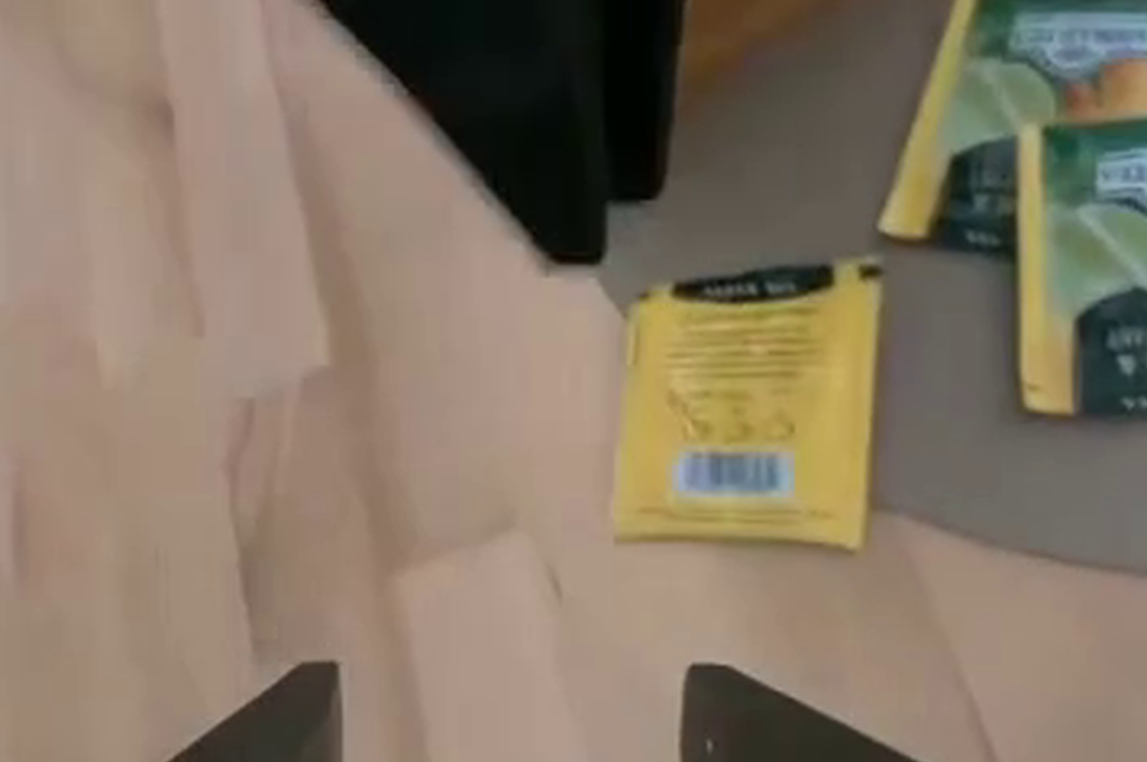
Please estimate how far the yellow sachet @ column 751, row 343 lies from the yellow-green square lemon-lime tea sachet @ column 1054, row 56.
Straight-line distance, the yellow sachet @ column 751, row 343 to the yellow-green square lemon-lime tea sachet @ column 1054, row 56: 0.104 m.
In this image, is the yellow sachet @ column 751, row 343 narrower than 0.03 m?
No.
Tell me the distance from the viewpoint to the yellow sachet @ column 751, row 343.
The depth of the yellow sachet @ column 751, row 343 is 0.278 m.
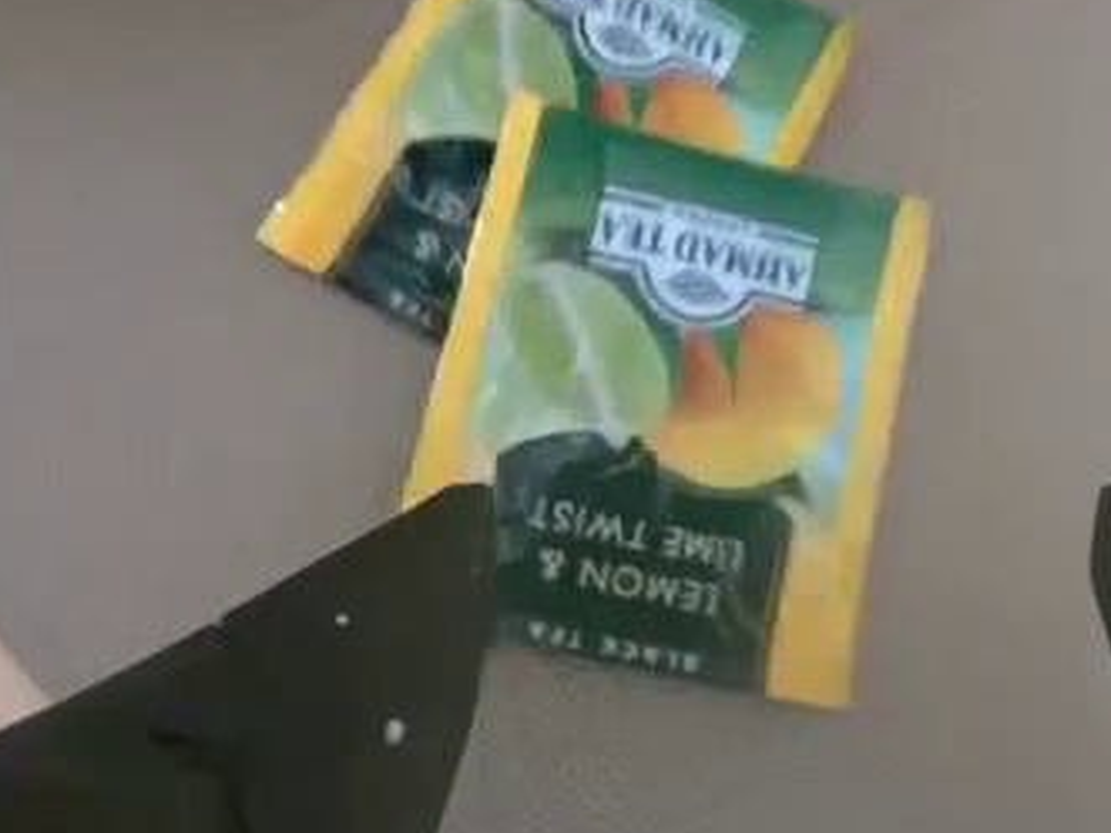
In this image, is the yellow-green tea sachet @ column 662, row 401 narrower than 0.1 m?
Yes.
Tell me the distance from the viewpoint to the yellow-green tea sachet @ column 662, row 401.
The depth of the yellow-green tea sachet @ column 662, row 401 is 0.157 m.
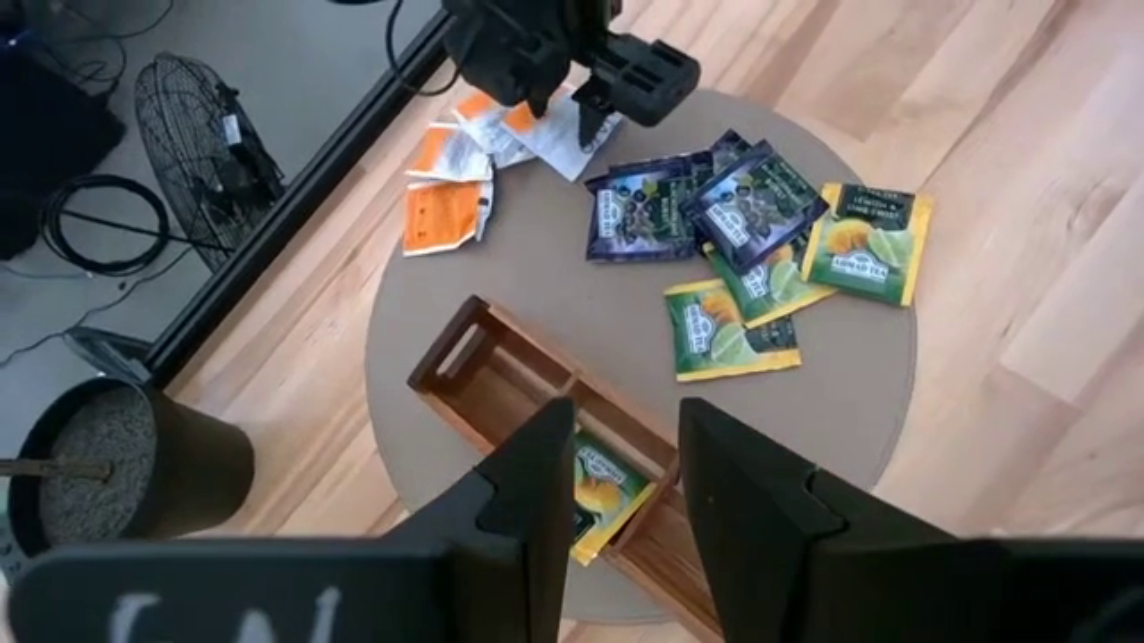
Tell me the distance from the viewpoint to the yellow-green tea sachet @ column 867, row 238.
The depth of the yellow-green tea sachet @ column 867, row 238 is 0.360 m.
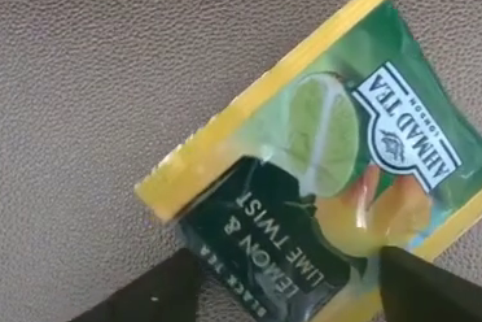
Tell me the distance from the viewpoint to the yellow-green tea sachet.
The depth of the yellow-green tea sachet is 0.101 m.
